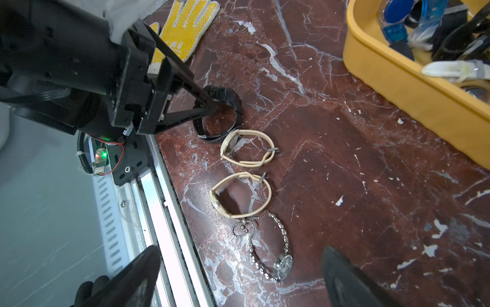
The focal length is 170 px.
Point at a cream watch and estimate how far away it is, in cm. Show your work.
Location: (240, 175)
Edges: (212, 205), (270, 185)
Span in the image = √((270 - 212)² + (205 - 185)²) = 61 px
Actual span ≈ 7.7 cm
Depth = focal length · actual span / span in the image = 170 · 7.7 / 61 = 21.5 cm
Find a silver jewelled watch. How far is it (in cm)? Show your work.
Location: (278, 273)
Edges: (251, 257), (286, 233)
Span in the image = √((286 - 251)² + (257 - 233)²) = 42 px
Actual span ≈ 4.9 cm
Depth = focal length · actual span / span in the image = 170 · 4.9 / 42 = 19.8 cm
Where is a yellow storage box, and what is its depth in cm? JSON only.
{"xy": [443, 99], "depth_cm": 15.1}
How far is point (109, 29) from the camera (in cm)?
13.4
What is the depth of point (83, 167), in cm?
32.5
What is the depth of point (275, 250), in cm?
20.1
